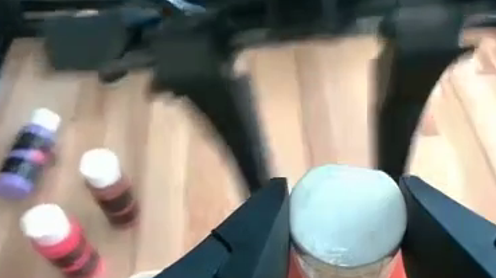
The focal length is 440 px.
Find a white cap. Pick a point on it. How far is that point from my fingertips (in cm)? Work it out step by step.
Where the fingertips would meet: at (354, 199), depth ≈ 10.9 cm
White cap: at (100, 161), depth ≈ 36.6 cm
Ahead = object depth - fingertip depth = 36.6 - 10.9 = 25.7 cm
Right of the fingertips ≈ -18.8 cm
Down from the fingertips ≈ 1.3 cm
Total distance = √(ahead² + right² + down²) = √(25.7² + (-18.8)² + 1.3²) = 31.9 cm
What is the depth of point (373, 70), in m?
0.61
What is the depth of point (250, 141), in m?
0.16
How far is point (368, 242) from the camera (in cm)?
9.2
